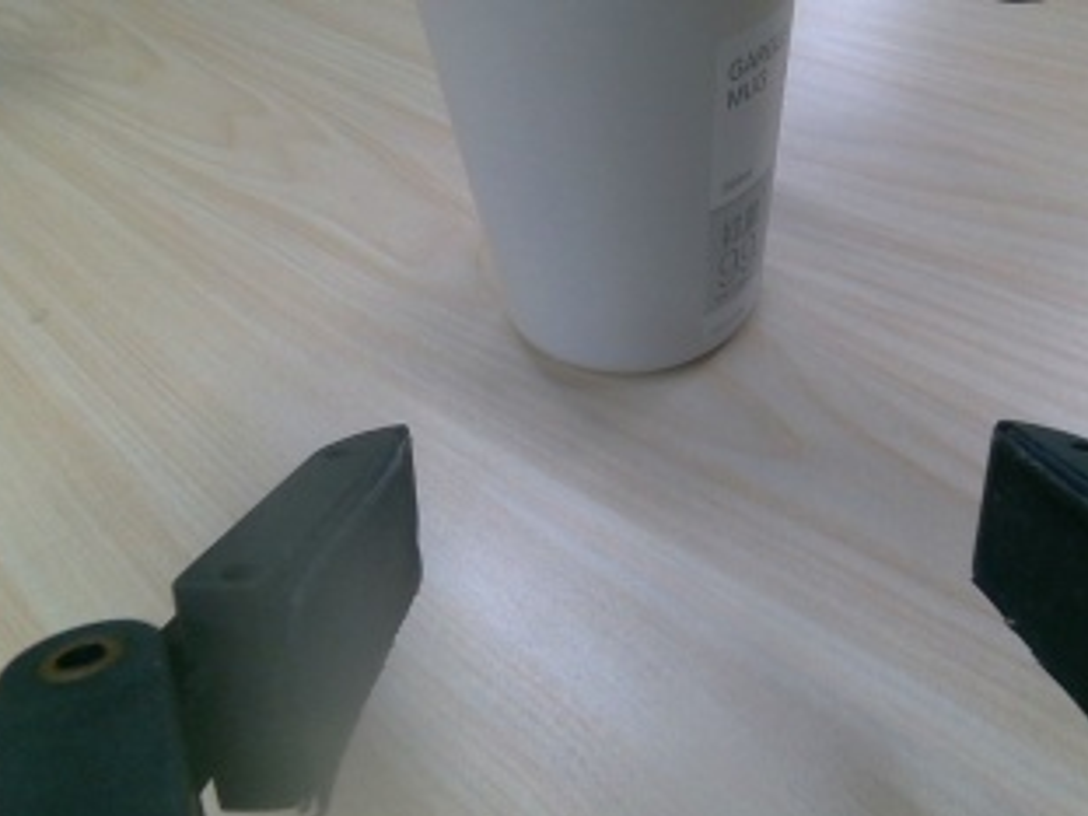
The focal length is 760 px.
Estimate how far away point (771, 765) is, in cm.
13.6
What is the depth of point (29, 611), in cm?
16.4
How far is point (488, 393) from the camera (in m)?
0.195
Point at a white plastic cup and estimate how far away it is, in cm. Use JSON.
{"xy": [613, 96], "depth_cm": 13.0}
